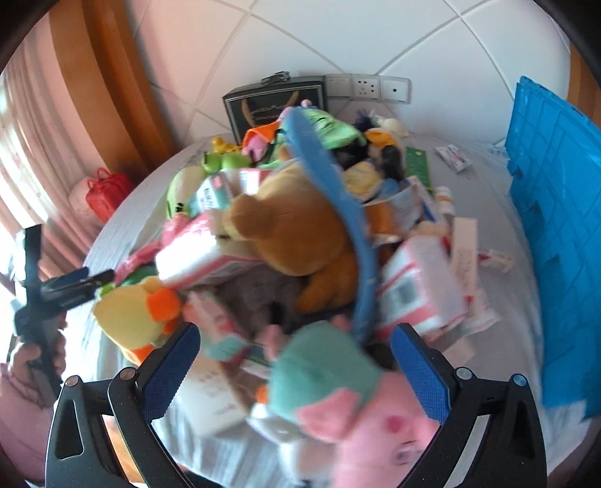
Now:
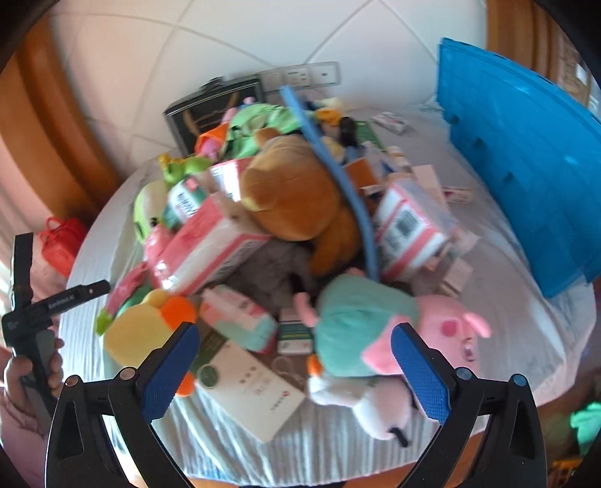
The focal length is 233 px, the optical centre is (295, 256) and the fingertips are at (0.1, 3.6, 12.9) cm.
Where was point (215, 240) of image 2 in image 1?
[203, 253]
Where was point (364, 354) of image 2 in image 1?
[302, 411]
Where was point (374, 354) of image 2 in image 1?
[310, 415]
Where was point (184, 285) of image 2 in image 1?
[175, 281]
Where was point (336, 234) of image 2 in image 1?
[332, 277]
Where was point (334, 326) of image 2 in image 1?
[284, 372]
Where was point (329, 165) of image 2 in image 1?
[338, 205]
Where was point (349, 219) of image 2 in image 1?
[352, 264]
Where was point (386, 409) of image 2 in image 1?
[307, 462]
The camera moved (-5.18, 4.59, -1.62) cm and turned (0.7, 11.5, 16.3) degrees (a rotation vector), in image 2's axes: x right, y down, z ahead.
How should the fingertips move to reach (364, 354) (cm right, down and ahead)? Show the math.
Same point in image 1: (302, 411)
Lens distortion: large, but it has little effect on this depth
Without the rotation = (302, 411) rotated by (-0.7, -11.5, -16.3) degrees = (300, 413)
Disparity in x = 300 - 364 = -64 px
Pixels from centre = 300 - 295 = 5 px
Depth = (focal length · move right - pixels from centre · move ahead) / disparity = (233 · (-5.18) - 5 · (-1.62)) / (-64) = (-1206.94 - (-8.1)) / (-64) = -1198.84 / (-64) = 18.7 cm
Right of the camera ≈ 6.2 cm
Down from the camera ≈ 8.8 cm
From the fingertips = (right, down, depth) - fingertips = (6.2, 8.8, 18.7) - (0.1, 3.6, 12.9) = (6.1, 5.2, 5.8) cm
Would the fingertips close on that exact spot? no
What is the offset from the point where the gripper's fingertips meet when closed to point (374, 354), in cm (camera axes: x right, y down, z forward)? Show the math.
Same point in image 1: (310, 415)
Lens distortion: large, but it has little effect on this depth
Without the rotation = (310, 415) rotated by (-0.7, -11.5, -16.3) degrees = (308, 413)
Disparity in x = 308 - 374 = -66 px
Pixels from centre = 308 - 295 = 13 px
Depth = (focal length · move right - pixels from centre · move ahead) / disparity = (233 · (-5.18) - 13 · (-1.62)) / (-66) = (-1206.94 - (-21.06)) / (-66) = -1185.88 / (-66) = 18.0 cm
Right of the camera ≈ 6.8 cm
Down from the camera ≈ 8.6 cm
From the fingertips = (right, down, depth) - fingertips = (6.8, 8.6, 18.0) - (0.1, 3.6, 12.9) = (6.7, 5.0, 5.1) cm
Would the fingertips close on that exact spot? no
